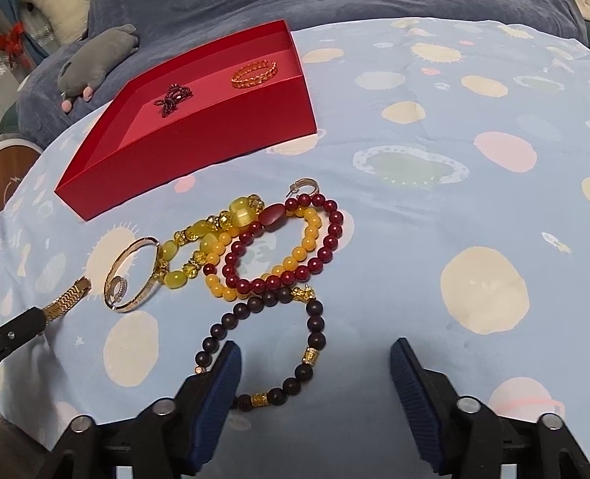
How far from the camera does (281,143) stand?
22.6cm

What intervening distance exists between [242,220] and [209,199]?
0.05m

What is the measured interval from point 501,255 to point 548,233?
0.126ft

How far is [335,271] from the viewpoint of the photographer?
0.496ft

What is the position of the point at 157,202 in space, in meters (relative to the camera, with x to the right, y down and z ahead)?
(-0.112, -0.032, 0.230)

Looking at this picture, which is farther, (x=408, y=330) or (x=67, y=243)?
(x=67, y=243)

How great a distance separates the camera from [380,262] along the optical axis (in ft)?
0.48

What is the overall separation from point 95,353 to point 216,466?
0.380 ft

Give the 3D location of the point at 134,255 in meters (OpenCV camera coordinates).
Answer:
(-0.119, 0.009, 0.203)

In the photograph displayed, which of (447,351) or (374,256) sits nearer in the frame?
(447,351)

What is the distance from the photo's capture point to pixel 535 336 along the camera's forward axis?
0.335 feet

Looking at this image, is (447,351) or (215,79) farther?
(215,79)

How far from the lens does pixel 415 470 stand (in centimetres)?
8.8

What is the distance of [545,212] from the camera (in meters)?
0.14

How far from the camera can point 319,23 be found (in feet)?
2.38

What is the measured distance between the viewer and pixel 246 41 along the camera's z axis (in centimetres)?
34.8

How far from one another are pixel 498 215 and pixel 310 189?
115 millimetres

